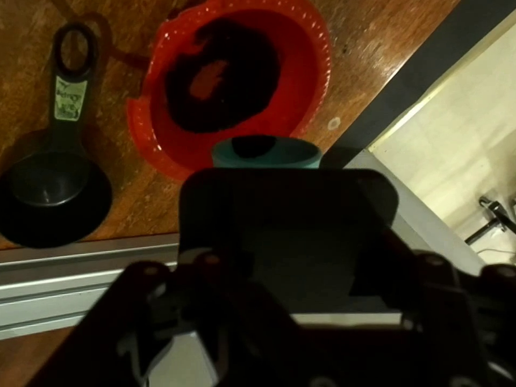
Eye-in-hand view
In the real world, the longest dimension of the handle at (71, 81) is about 0.077 m.
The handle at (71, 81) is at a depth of 0.224 m.
